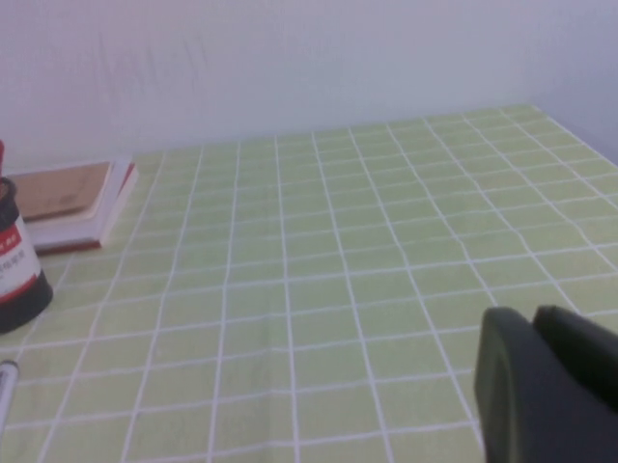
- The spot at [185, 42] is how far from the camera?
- 68.9 cm
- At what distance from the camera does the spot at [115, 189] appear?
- 61.1 cm
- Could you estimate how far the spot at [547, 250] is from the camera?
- 44.8 cm
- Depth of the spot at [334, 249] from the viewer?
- 48.7 cm
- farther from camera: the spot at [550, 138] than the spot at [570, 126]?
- nope
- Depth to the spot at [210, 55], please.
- 69.7 cm
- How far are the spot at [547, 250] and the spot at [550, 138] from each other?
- 23.3 cm
